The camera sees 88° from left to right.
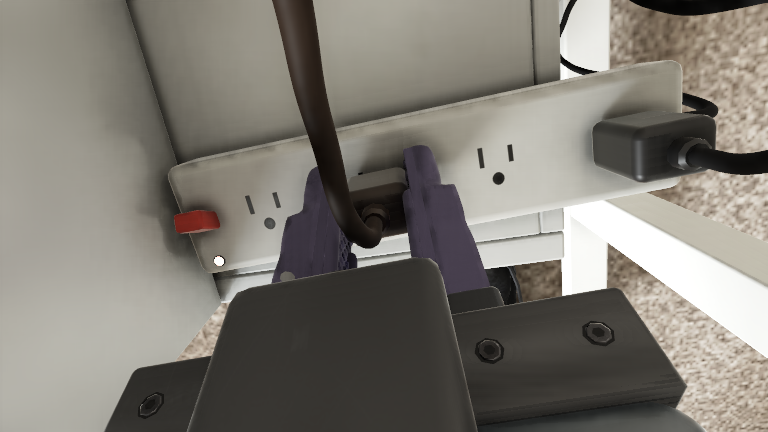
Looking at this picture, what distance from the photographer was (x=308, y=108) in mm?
70

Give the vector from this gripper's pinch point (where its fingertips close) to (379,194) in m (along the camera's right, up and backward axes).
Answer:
(0.002, -0.005, 0.024)

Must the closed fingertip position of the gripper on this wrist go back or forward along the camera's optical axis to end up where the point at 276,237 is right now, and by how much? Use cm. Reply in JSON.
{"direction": "forward", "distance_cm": 1.9}

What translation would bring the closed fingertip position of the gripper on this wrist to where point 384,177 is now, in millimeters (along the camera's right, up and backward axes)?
(3, 2, 11)

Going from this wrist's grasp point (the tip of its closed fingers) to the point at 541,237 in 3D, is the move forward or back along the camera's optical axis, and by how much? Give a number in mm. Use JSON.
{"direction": "forward", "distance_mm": 45}

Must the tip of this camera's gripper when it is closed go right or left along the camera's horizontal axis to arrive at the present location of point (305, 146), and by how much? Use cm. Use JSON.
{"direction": "left", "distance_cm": 2.9}

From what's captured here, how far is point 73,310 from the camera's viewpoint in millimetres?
126

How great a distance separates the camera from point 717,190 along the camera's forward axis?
0.632 m

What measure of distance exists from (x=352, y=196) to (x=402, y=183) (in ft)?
0.058

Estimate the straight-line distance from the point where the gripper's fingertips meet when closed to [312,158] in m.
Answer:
0.030

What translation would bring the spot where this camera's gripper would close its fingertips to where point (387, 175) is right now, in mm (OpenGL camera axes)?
(5, 3, 9)

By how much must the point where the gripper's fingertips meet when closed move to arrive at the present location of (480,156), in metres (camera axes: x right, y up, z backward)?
(0.043, 0.012, -0.005)

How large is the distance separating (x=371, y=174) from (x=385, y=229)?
0.036 m

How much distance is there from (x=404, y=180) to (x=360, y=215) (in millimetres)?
20

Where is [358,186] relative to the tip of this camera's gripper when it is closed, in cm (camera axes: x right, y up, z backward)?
(-0.6, -0.2, 1.6)

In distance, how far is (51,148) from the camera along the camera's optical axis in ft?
0.416

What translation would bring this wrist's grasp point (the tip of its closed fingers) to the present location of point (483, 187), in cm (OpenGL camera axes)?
(4.5, 0.0, -0.9)

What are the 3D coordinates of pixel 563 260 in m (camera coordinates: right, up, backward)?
(0.265, -0.066, -0.587)

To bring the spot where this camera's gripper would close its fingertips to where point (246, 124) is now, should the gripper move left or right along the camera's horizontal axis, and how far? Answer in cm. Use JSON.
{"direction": "left", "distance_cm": 6.2}

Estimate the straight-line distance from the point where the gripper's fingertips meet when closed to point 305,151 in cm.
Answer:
3.3
